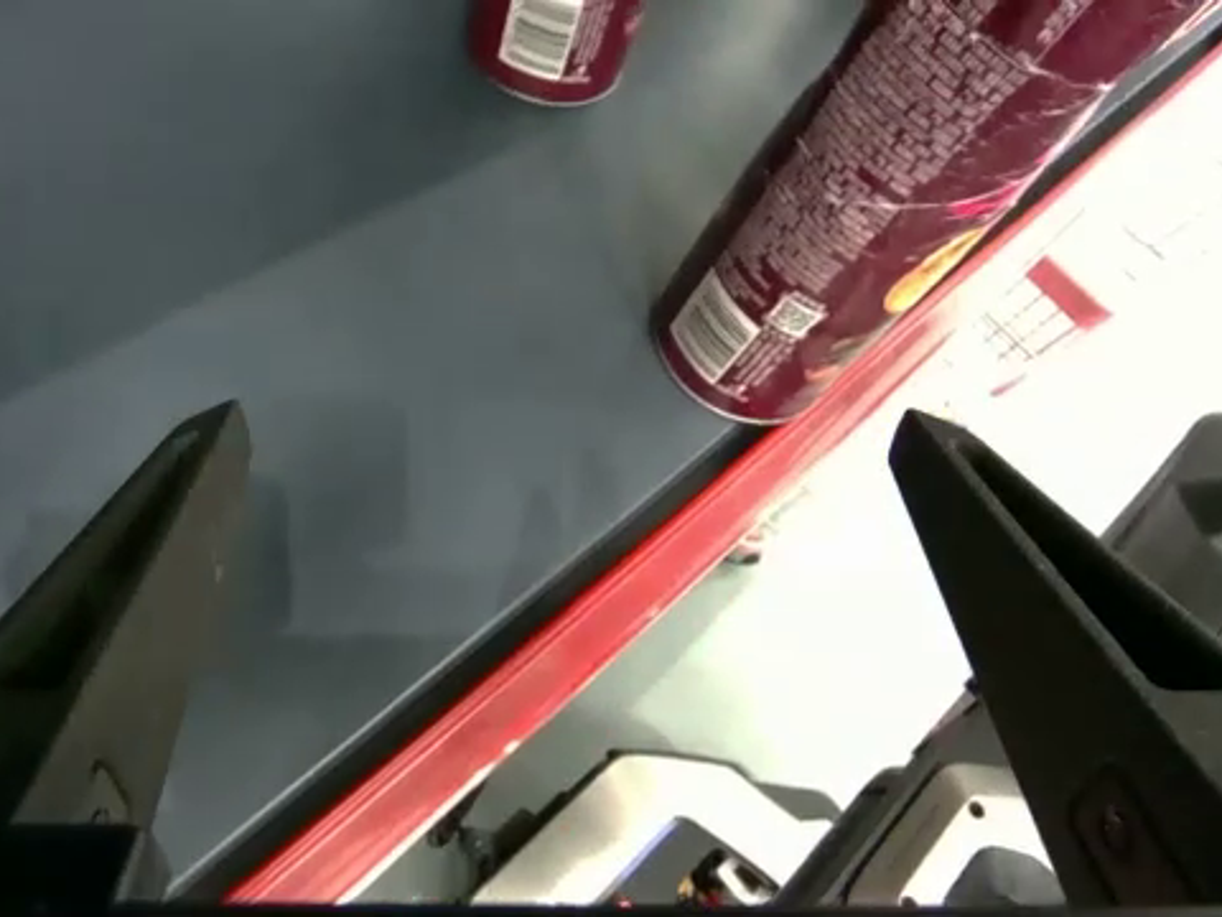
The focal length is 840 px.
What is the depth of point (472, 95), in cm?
32.6
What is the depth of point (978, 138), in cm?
18.3
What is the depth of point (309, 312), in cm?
26.9
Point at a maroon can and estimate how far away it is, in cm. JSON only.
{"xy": [963, 85], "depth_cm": 17.7}
